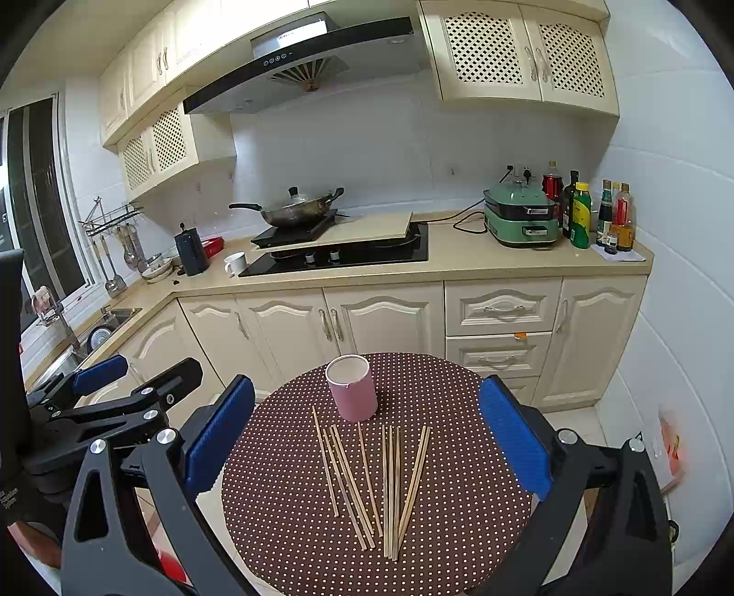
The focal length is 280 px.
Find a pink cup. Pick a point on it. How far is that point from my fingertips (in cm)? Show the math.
Where the fingertips would meet: pixel (368, 376), depth ~ 12.9 cm
Pink cup: pixel (347, 373), depth ~ 52.4 cm
Forward = object depth - fingertip depth = 52.4 - 12.9 = 39.5 cm
Right of the fingertips ~ -3.6 cm
Down from the fingertips ~ 10.5 cm
Distance = sqrt(forward**2 + right**2 + down**2) = sqrt(39.5**2 + (-3.6)**2 + 10.5**2) = 41.0 cm
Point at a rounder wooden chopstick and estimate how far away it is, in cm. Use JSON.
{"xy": [365, 462], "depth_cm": 42.2}
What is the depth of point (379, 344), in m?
1.026
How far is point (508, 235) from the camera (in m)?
0.859
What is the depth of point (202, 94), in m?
0.708
